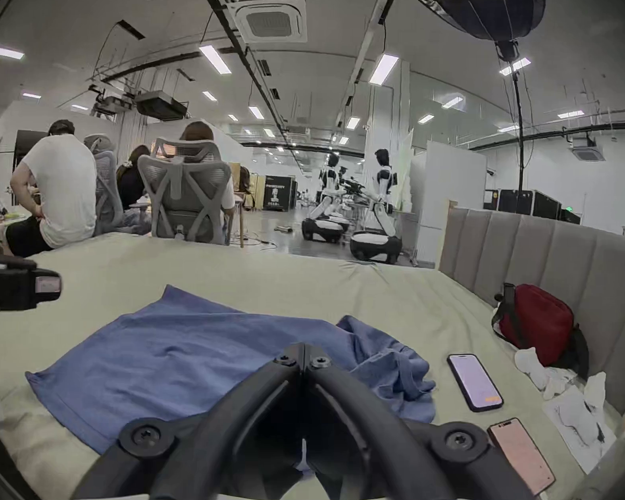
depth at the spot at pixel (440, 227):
284 cm
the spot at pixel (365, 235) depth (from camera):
303 cm
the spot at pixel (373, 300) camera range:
67 cm
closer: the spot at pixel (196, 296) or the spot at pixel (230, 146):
The spot at pixel (196, 296)
